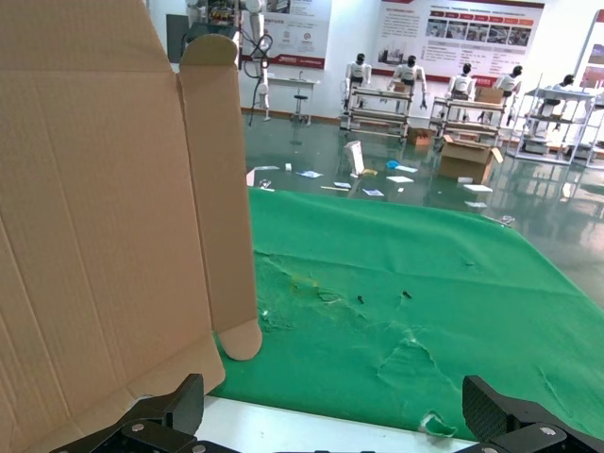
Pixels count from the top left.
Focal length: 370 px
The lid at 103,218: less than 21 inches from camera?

Yes.

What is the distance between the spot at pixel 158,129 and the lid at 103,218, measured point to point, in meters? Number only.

0.070

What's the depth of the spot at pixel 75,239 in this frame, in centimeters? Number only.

22.8

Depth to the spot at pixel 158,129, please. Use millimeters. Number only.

254

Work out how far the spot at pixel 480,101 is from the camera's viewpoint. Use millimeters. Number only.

6003

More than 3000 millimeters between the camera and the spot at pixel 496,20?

Yes.

